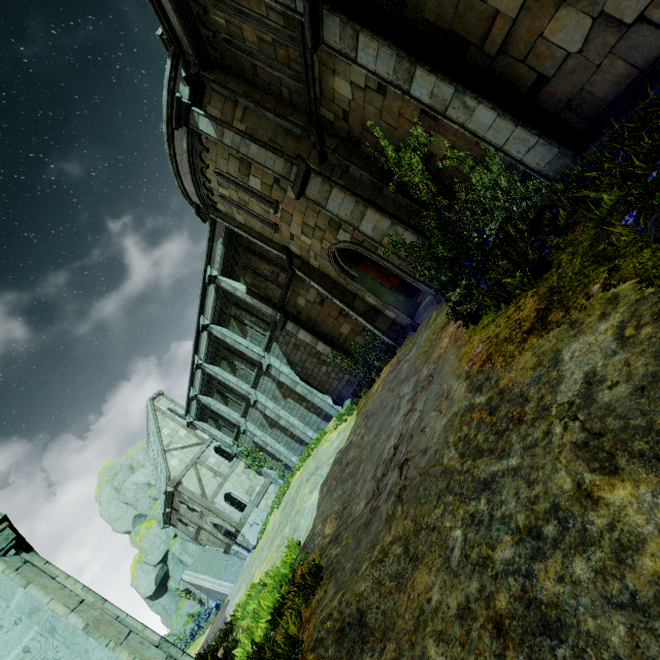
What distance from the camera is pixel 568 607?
187 centimetres

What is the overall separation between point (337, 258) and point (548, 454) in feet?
32.7

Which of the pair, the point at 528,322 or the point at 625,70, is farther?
the point at 625,70

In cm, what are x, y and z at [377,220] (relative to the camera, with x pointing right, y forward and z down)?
(133, 913, -304)

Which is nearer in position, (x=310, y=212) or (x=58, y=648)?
(x=58, y=648)

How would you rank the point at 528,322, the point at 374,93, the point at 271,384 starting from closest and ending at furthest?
the point at 528,322 < the point at 374,93 < the point at 271,384

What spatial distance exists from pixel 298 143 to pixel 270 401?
15.8 m

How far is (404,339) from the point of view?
41.5ft

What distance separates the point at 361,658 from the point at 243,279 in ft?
52.0

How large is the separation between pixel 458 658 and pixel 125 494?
44.2 m

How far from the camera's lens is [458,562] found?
280cm

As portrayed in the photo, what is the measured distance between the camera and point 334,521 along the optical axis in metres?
6.87

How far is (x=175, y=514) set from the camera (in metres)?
26.8

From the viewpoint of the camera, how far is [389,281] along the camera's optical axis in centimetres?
1802

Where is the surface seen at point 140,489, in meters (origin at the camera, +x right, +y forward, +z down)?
(-20.93, 36.50, 17.62)

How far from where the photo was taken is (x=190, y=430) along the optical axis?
26594 mm

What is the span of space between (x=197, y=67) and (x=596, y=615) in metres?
13.0

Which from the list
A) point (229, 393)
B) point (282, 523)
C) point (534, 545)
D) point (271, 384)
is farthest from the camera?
point (229, 393)

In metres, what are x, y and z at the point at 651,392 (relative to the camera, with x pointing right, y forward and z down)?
(1.97, 2.02, 0.38)

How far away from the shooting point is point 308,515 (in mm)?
9734

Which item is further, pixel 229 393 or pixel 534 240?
pixel 229 393

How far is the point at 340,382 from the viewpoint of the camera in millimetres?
17766

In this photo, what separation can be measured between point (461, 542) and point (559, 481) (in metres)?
1.10
